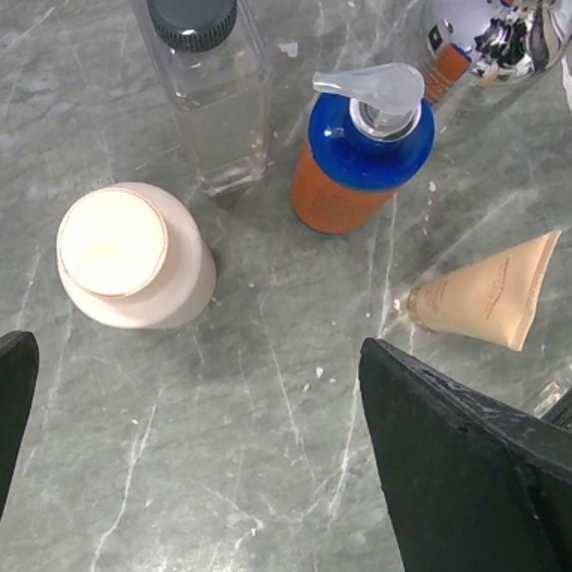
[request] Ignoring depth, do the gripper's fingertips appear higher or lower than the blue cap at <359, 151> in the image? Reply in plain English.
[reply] In the image, the gripper's fingertips appear lower than the blue cap at <359, 151>.
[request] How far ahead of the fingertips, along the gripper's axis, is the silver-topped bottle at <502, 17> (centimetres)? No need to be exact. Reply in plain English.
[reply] The forward offset of the silver-topped bottle at <502, 17> from the gripper's fingertips along the approach axis is 18 cm.
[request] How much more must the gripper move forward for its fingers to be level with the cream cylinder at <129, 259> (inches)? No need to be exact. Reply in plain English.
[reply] In the pointing direction, the distance still to close between the jaws and the cream cylinder at <129, 259> is 3 in.
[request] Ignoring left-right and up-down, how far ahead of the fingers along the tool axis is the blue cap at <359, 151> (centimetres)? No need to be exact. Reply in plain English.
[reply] The gripper's remaining advance to be level with the blue cap at <359, 151> is 12 cm.
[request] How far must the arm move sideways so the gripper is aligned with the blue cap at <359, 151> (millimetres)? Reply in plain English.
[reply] Seen from the wrist camera, the blue cap at <359, 151> is offset from the fingertips by 65 mm right.
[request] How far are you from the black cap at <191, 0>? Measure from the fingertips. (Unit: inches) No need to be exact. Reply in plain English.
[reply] The gap between the jaw tips and the black cap at <191, 0> is about 6 in.
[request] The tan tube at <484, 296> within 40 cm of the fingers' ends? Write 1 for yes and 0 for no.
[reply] 1
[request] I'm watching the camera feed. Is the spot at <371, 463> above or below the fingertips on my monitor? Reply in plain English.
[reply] The spot at <371, 463> appears below the fingertips in the photo.
